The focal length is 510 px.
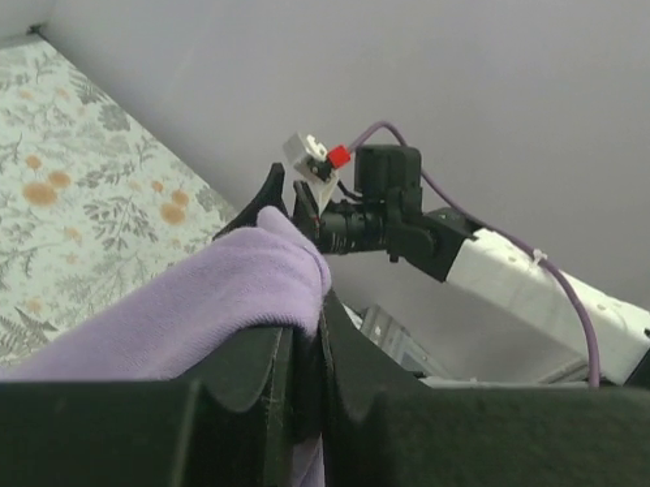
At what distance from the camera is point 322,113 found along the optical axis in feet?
2.530

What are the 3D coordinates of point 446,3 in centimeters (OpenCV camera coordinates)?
(15.6, -31.0, 65.2)

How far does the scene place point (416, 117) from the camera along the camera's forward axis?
0.734m

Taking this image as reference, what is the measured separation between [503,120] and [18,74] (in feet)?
2.311

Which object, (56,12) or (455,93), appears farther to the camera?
(56,12)

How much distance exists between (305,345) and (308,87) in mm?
698

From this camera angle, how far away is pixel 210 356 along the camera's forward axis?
9.0 centimetres

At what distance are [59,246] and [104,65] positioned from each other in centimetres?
39.1

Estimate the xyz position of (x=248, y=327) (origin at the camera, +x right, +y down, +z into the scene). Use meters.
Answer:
(-0.016, 0.017, 0.104)

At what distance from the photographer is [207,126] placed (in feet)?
2.759

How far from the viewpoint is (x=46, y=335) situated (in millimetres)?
535

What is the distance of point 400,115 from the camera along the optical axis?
2.422 feet

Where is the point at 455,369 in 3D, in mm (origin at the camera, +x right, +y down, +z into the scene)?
(236, 227, 939)

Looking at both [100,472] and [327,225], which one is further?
[327,225]

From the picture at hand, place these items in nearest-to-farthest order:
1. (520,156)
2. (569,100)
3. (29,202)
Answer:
(29,202)
(569,100)
(520,156)

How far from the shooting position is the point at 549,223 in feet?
2.461

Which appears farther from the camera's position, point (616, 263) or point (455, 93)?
point (616, 263)

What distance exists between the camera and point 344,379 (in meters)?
0.079

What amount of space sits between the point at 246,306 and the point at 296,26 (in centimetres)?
69.2

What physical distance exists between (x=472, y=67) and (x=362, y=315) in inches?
17.60

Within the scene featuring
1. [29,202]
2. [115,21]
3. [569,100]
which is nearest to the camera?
[29,202]

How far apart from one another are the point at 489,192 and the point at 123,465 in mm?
771

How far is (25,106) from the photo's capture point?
0.703m
